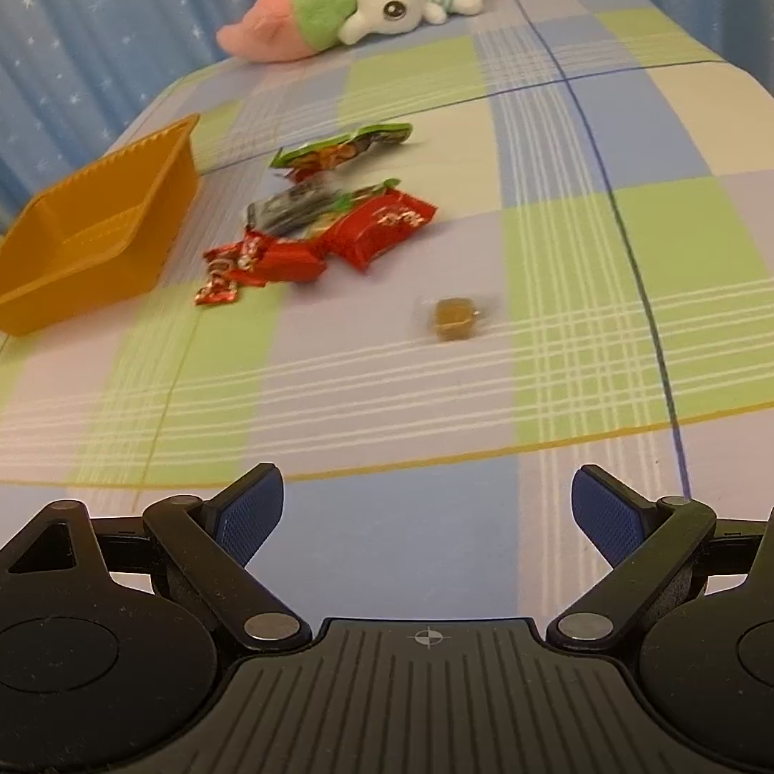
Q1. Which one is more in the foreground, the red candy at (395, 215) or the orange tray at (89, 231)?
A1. red candy

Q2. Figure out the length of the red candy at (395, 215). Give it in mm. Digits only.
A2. 62

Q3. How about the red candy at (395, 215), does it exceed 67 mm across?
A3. no

